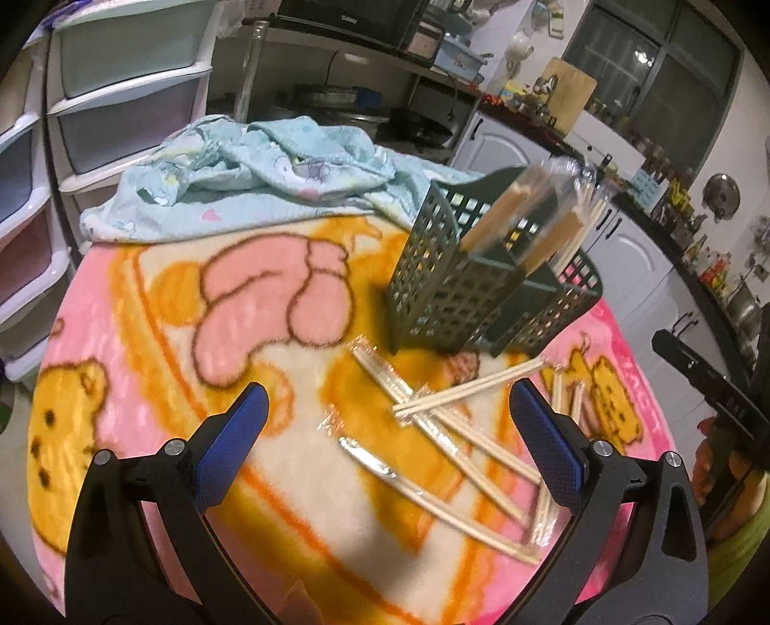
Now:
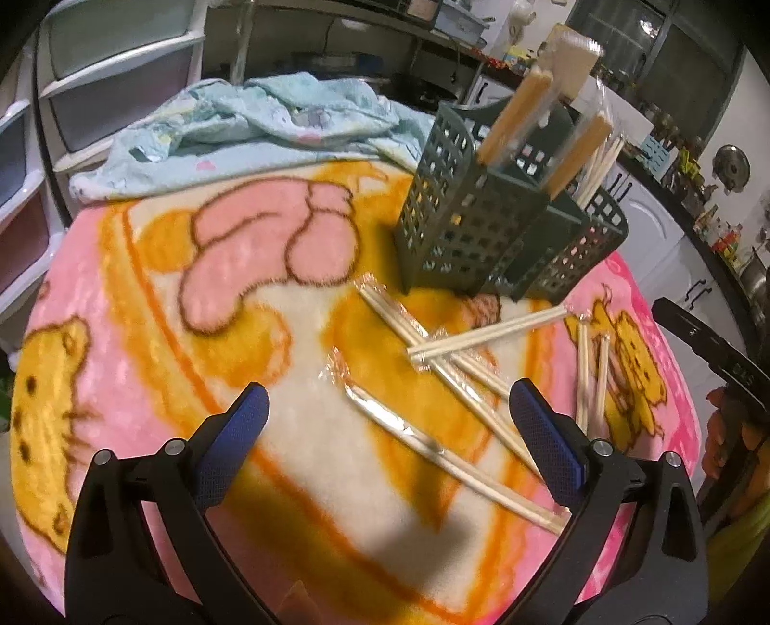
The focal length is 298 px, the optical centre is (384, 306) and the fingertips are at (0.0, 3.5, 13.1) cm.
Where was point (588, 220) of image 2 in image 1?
[562, 288]
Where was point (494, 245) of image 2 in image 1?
[474, 314]
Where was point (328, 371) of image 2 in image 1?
[325, 424]
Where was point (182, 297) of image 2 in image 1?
[195, 352]
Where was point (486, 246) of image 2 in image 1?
[467, 315]
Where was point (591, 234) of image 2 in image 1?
[566, 299]
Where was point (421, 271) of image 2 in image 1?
[408, 336]
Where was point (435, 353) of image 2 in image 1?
[417, 409]
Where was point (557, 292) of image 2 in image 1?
[534, 346]
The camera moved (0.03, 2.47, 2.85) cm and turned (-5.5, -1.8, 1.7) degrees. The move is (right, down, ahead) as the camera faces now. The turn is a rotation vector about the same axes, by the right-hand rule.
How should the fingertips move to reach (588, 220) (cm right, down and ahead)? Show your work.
In image 1: (562, 288)
Lens distortion: too large to triangulate
Depth: about 17.3 cm
Right of the camera: about 14.8 cm
Down from the camera: about -6.2 cm
Offset = (right, down, depth) - fingertips = (14.8, -6.2, 17.3) - (0.0, 3.5, 13.1) = (14.8, -9.7, 4.2) cm
Between the fingers? no
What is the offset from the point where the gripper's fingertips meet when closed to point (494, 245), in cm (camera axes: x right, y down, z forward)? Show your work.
In image 1: (474, 314)
Lens distortion: too large to triangulate
Depth: about 19.2 cm
Right of the camera: about 7.5 cm
Down from the camera: about -4.2 cm
Offset = (right, down, depth) - fingertips = (7.5, -4.2, 19.2) - (0.0, 3.5, 13.1) = (7.5, -7.7, 6.1) cm
Between the fingers? no
